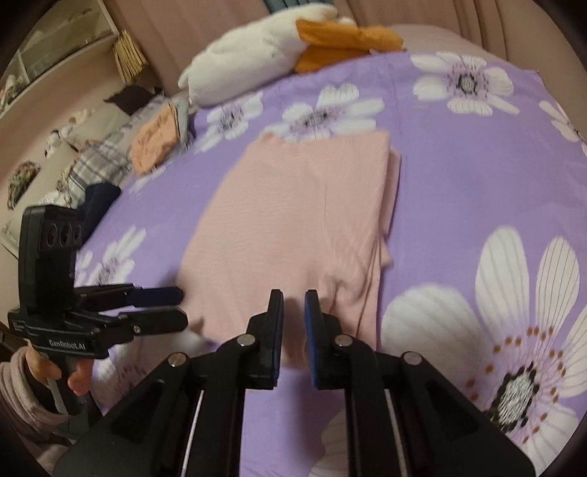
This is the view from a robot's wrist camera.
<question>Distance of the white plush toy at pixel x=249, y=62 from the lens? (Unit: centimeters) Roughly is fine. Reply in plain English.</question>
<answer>The camera is 41cm from the white plush toy at pixel x=249, y=62.</answer>
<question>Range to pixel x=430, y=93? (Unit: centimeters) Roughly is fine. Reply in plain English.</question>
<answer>30cm or so.</answer>
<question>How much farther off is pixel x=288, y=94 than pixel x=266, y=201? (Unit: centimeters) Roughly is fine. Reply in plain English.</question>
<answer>By about 24cm.</answer>
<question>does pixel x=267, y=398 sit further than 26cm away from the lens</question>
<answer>No.</answer>
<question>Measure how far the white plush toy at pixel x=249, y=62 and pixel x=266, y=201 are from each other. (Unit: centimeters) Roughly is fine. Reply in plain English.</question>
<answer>Somewhere around 45cm.</answer>
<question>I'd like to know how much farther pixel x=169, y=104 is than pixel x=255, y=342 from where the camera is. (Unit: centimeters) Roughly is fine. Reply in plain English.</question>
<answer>Estimated 50cm.</answer>
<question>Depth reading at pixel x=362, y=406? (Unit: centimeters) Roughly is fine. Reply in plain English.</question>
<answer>Roughly 5cm.</answer>
